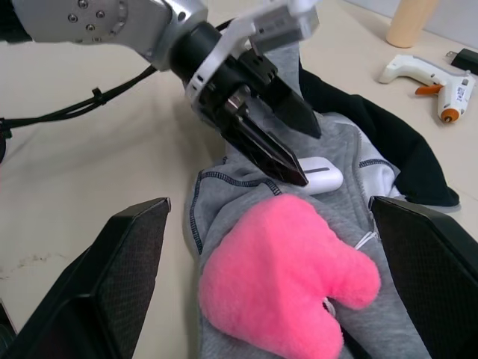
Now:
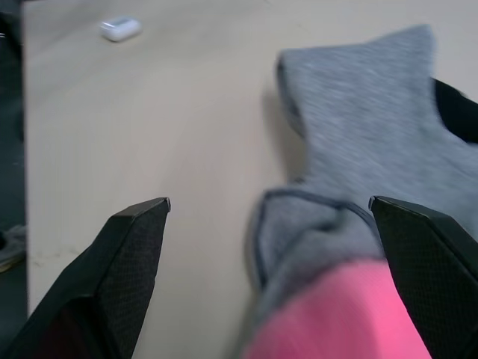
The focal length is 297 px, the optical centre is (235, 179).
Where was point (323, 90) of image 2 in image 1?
hidden
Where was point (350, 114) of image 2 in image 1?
hidden
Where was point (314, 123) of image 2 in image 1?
hidden
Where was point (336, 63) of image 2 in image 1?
hidden
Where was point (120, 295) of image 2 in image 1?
on the gripper
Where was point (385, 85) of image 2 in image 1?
hidden
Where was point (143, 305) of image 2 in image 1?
on the gripper
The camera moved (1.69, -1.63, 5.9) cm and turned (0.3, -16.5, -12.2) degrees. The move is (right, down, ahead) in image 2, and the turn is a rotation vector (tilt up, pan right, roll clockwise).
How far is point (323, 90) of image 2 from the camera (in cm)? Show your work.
Match in image 1: hidden, so can't triangulate
Depth ≈ 21.9 cm
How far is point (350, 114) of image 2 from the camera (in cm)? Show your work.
Match in image 1: hidden, so can't triangulate
Depth ≈ 21.4 cm
